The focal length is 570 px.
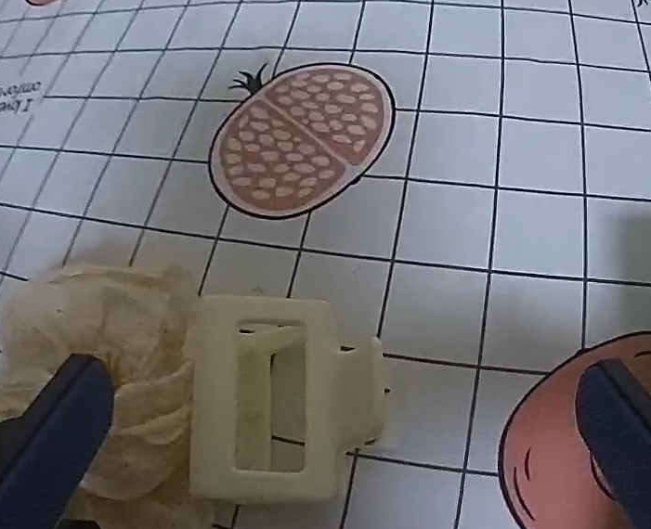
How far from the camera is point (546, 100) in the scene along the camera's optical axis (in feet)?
0.589

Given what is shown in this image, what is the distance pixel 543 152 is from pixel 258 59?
0.373 ft

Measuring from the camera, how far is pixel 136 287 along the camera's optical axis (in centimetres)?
15.1

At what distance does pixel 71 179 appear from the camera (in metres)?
0.204

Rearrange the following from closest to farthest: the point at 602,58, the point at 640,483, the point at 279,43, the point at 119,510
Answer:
1. the point at 640,483
2. the point at 119,510
3. the point at 602,58
4. the point at 279,43

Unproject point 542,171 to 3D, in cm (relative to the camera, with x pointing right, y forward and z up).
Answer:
(6.8, 16.9, 2.8)

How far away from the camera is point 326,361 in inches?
5.17

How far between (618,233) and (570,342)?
0.038 m

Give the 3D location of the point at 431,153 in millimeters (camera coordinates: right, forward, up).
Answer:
(34, 179, 35)

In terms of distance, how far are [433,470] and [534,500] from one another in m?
0.028

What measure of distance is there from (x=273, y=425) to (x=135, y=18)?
0.666 feet

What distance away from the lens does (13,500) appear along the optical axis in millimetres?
70

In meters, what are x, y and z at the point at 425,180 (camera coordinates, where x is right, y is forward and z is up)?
(0.031, 0.175, 0.026)

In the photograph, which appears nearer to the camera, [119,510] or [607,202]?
[119,510]

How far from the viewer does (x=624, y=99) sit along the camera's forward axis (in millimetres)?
174

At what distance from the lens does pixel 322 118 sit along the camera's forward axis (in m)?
0.193

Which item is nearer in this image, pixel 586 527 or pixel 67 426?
pixel 67 426

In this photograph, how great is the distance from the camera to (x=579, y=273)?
0.153 metres

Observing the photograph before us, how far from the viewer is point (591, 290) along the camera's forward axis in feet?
0.492

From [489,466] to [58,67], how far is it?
0.241 m

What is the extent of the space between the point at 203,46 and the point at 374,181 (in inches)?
3.98

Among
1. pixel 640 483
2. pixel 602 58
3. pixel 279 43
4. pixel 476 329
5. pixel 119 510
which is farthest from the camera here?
pixel 279 43

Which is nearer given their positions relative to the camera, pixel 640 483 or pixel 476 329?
pixel 640 483
